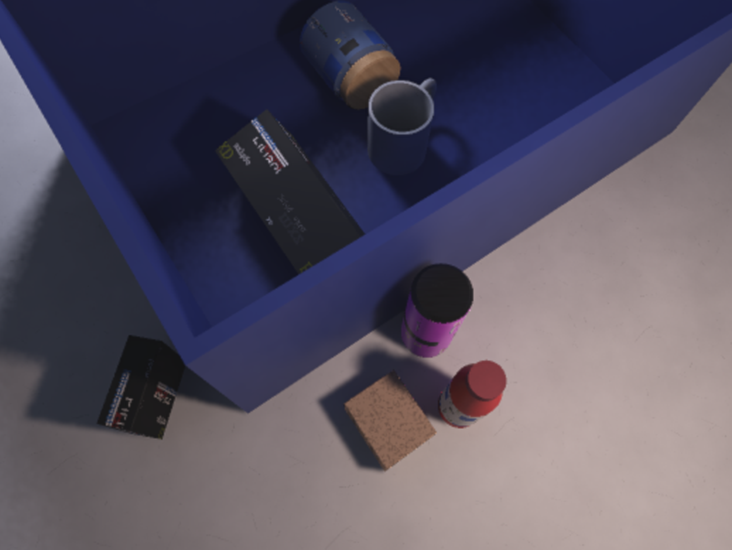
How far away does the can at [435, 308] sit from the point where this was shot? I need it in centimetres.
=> 47.4 centimeters
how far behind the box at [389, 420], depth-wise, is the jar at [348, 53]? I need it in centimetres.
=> 9.7 centimeters
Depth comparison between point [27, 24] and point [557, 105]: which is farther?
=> Point [557, 105]
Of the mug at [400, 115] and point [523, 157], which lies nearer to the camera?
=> Point [523, 157]
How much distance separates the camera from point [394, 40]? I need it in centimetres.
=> 74.0 centimeters
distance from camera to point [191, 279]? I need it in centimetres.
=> 62.1 centimeters
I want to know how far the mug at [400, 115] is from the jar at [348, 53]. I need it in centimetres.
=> 9.1 centimeters
